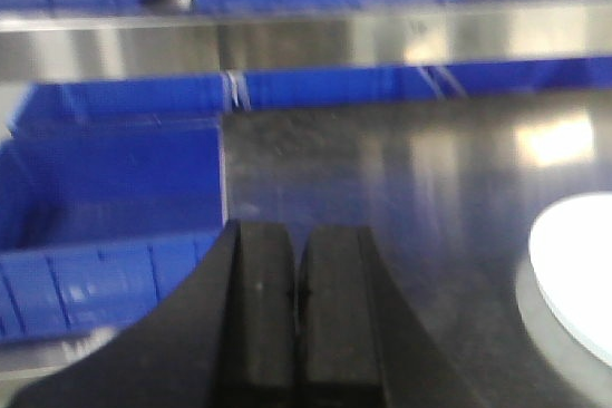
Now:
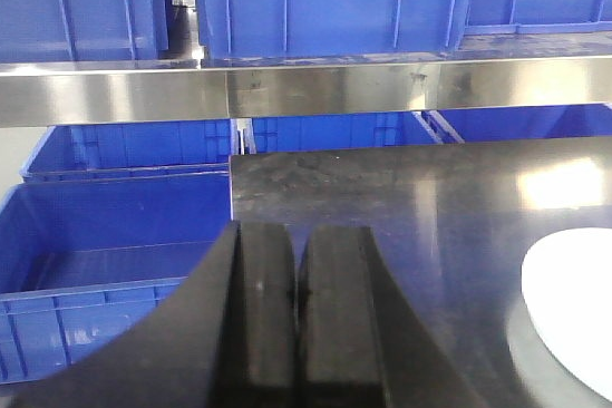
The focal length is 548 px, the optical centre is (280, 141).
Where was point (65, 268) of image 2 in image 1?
[58, 222]
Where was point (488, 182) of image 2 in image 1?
[489, 140]
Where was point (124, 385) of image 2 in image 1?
on the gripper
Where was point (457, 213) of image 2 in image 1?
[458, 174]
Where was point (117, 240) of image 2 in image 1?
[111, 193]
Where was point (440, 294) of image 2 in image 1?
[440, 264]
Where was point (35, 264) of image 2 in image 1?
[28, 219]
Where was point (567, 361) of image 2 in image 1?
[572, 336]
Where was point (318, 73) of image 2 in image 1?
[311, 26]
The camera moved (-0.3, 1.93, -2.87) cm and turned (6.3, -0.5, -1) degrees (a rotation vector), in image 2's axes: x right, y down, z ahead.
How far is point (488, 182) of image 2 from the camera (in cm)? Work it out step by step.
Same point in image 1: (489, 140)
Lens distortion: small
Without the rotation = (489, 140) rotated by (-6.3, 0.5, 1) degrees = (495, 204)
Shift in y = 204 - 182 = 22 px
Pixels from centre = 204 - 141 = 63 px
Depth = (focal length * move down - pixels from centre * move ahead) / shift = (548 * 1.93 - 63 * (-2.87)) / 22 = (1057.64 - (-180.81)) / 22 = 1238.45 / 22 = 56.3 cm
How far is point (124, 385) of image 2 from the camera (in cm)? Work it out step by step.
Same point in image 1: it moves with the camera, so can't triangulate
Depth: about 6.3 cm
